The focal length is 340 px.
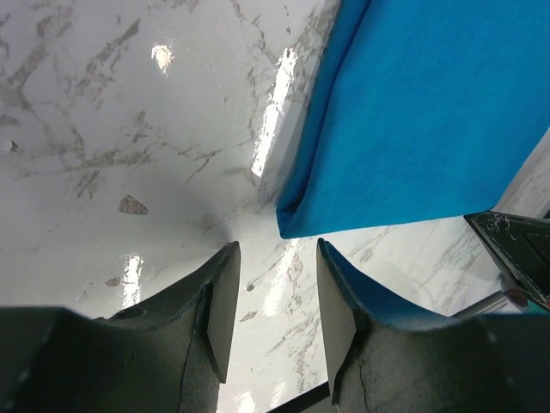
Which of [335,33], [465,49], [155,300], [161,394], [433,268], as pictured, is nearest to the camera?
[161,394]

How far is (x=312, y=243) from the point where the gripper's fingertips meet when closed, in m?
0.045

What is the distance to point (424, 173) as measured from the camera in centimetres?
18.8

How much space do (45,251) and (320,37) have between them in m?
0.119

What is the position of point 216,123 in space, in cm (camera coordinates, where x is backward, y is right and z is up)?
(-11.7, -2.2, 2.9)

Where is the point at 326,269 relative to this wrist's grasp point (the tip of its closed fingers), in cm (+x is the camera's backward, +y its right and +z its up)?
(2.9, 1.8, -0.3)

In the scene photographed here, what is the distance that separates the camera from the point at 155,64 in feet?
0.317

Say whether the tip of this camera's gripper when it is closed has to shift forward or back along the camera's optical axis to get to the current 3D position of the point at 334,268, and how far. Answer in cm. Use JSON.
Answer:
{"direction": "back", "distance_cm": 3.7}

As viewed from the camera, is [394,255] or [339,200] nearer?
[339,200]

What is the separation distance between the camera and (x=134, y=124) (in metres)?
0.102

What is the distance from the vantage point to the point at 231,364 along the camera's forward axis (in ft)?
0.693

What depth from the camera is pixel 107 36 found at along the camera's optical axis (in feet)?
0.285

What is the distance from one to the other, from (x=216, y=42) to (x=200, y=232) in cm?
7.3

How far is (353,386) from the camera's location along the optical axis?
2.94 inches

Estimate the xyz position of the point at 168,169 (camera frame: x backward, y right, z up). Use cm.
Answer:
(-11.7, -3.8, 1.3)

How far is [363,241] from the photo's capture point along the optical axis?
22.1 cm

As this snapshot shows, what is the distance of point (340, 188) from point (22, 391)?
13.7cm

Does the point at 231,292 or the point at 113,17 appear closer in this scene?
the point at 113,17

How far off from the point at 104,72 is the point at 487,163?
0.766 ft

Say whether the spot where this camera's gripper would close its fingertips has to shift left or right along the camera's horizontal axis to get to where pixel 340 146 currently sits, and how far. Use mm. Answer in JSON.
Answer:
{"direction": "right", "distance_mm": 27}

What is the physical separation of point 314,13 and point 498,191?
23.1 centimetres

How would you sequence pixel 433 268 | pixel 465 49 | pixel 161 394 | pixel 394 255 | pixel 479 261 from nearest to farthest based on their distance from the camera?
1. pixel 161 394
2. pixel 465 49
3. pixel 394 255
4. pixel 433 268
5. pixel 479 261

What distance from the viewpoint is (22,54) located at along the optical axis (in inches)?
3.13

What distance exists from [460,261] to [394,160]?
0.261 metres

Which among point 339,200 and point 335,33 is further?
point 339,200

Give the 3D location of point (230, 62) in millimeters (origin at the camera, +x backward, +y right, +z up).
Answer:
(-109, -16, 47)

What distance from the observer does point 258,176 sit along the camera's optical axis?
0.141m
